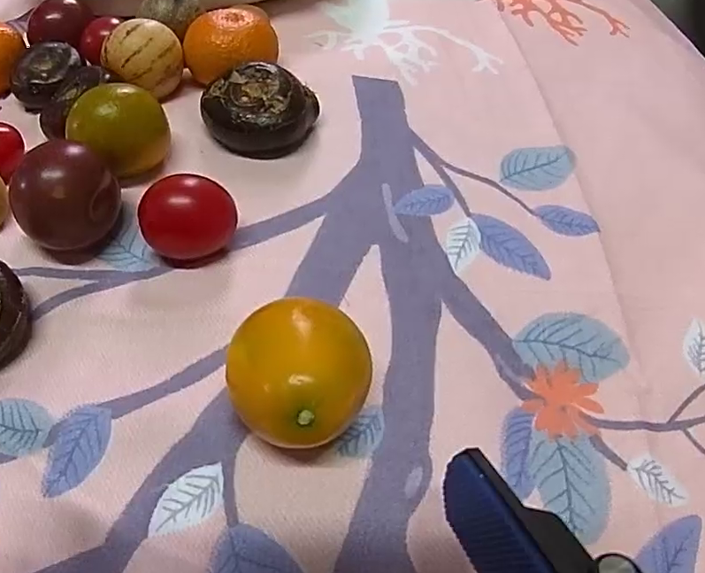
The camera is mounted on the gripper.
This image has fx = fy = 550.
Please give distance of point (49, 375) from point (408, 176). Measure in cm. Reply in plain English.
I'd say 15.4 cm.

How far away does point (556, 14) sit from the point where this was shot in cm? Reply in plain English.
Estimated at 32.3 cm.

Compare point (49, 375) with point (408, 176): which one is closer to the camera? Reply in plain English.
Closer: point (49, 375)

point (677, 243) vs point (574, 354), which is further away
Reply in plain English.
The more distant is point (677, 243).

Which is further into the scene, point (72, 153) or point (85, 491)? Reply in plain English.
It's point (72, 153).

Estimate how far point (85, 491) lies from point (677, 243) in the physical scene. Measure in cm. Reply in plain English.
~24.0 cm

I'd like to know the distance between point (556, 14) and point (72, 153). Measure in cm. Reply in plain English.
~32.1 cm

